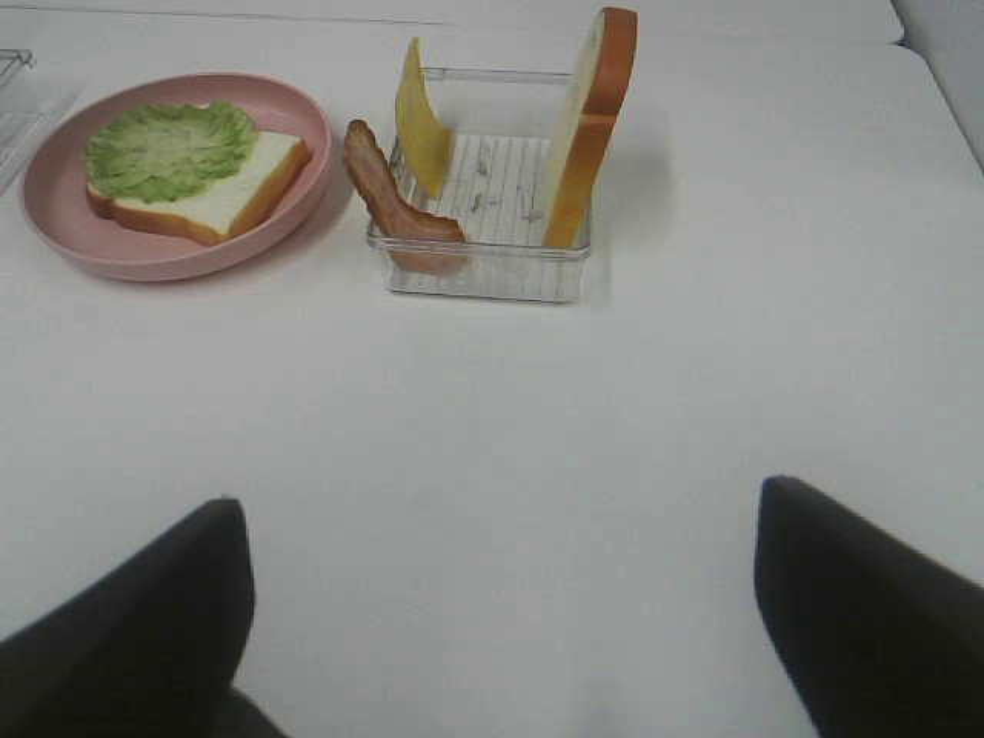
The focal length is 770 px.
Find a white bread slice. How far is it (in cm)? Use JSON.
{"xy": [240, 200], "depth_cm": 50.7}
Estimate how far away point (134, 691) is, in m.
0.08
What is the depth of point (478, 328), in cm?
46.8
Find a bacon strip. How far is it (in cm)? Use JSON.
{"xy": [397, 219], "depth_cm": 45.9}
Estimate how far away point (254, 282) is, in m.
0.49
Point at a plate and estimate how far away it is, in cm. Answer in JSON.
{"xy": [108, 249], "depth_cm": 50.9}
